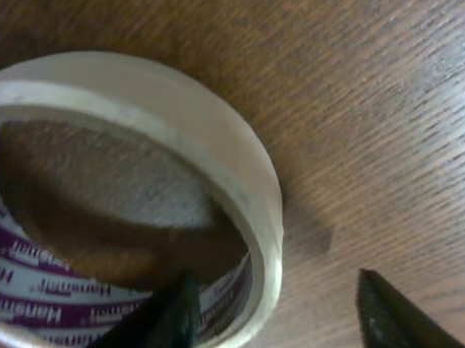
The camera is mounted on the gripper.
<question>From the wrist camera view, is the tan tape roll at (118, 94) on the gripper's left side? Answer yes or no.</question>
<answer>yes</answer>
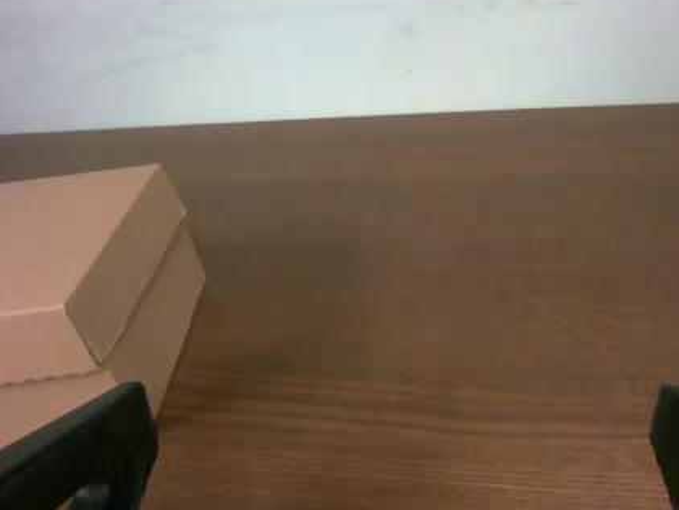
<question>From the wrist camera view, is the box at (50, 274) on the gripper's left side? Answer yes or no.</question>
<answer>yes</answer>
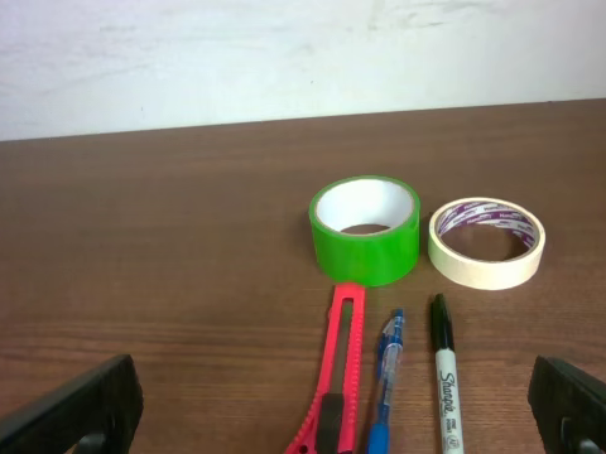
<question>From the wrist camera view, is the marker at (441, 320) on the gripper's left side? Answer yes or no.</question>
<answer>no</answer>
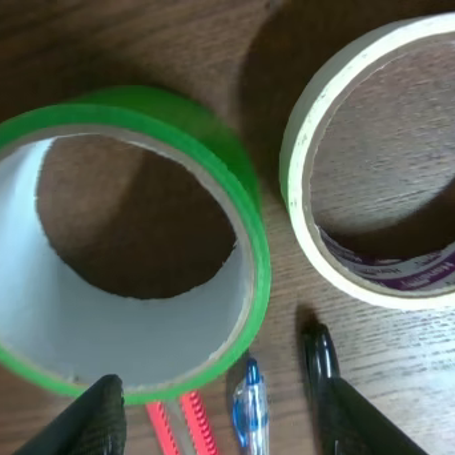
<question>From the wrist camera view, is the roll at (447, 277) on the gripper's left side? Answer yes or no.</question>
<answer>no</answer>
